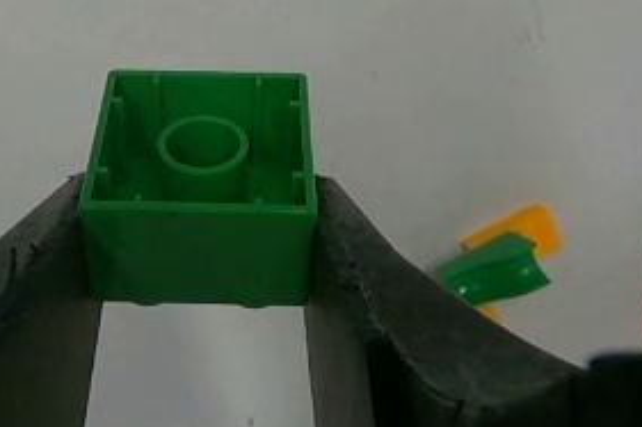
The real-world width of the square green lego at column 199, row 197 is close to 3 cm.
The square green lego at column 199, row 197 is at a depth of 13 cm.
